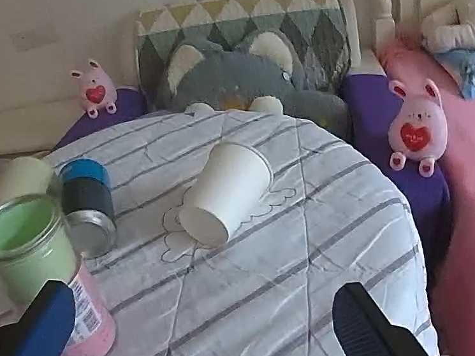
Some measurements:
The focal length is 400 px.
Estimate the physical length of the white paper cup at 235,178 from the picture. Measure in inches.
4.1in.

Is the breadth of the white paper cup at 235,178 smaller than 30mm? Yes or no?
No.

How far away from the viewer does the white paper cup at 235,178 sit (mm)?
369mm.

